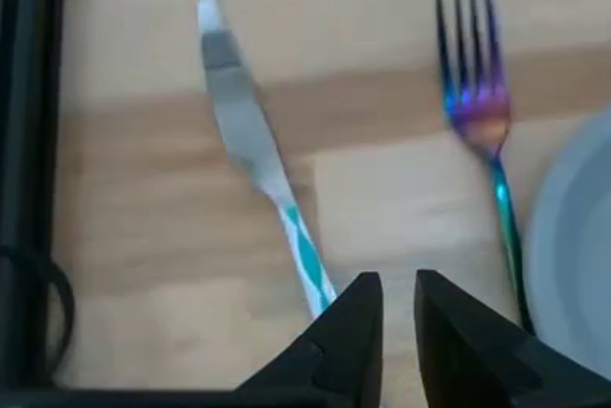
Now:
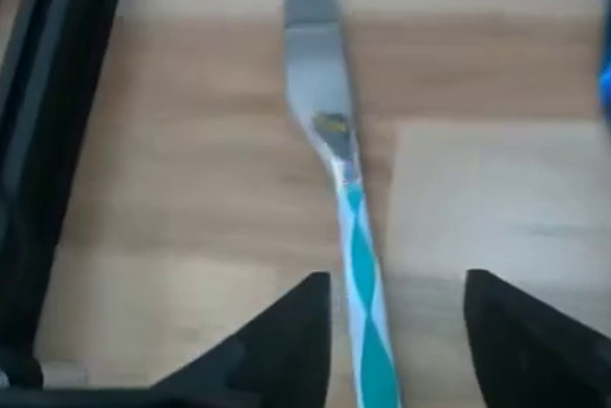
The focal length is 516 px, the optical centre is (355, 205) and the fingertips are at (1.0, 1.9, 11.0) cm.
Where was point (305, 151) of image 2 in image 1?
[246, 187]
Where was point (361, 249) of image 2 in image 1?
[307, 250]
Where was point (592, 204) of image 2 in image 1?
[456, 187]
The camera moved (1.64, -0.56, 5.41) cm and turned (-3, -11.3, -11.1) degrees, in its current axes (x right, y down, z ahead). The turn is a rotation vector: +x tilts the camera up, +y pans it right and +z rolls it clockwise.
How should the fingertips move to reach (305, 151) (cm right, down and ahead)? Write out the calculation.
Same point in image 1: (246, 187)
Lens distortion: small
Without the rotation = (246, 187) rotated by (3, 11.3, 11.1) degrees = (356, 150)
Disparity in x = 356 - 305 = 51 px
Pixels from centre = 356 - 355 = 1 px
Depth = (focal length × move right - pixels from centre × move ahead) / disparity = (516 × 1.64 - 1 × 5.41) / 51 = (846.24 - 5.41) / 51 = 840.83 / 51 = 16.5 cm
Right of the camera = (x - centre x) × depth / focal length = (305 - 355) × 16.5 / 516 = -1.6 cm
Down from the camera = (y - centre y) × depth / focal length = (151 - 205) × 16.5 / 516 = -1.7 cm
Offset = (right, down, depth) - fingertips = (-1.6, -1.7, 16.5) - (1.0, 1.9, 11.0) = (-2.6, -3.6, 5.5) cm
Between the fingers? no
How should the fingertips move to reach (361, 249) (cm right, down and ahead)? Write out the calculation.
Same point in image 1: (307, 250)
Lens distortion: small
Without the rotation = (307, 250) rotated by (3, 11.3, 11.1) degrees = (403, 223)
Disparity in x = 403 - 361 = 42 px
Pixels from centre = 403 - 355 = 48 px
Depth = (focal length × move right - pixels from centre × move ahead) / disparity = (516 × 1.64 - 48 × 5.41) / 42 = (846.24 - 259.68) / 42 = 586.56 / 42 = 14.0 cm
Right of the camera = (x - centre x) × depth / focal length = (361 - 355) × 14.0 / 516 = 0.2 cm
Down from the camera = (y - centre y) × depth / focal length = (249 - 205) × 14.0 / 516 = 1.2 cm
Offset = (right, down, depth) - fingertips = (0.2, 1.2, 14.0) - (1.0, 1.9, 11.0) = (-0.8, -0.7, 3.0) cm
Between the fingers? no
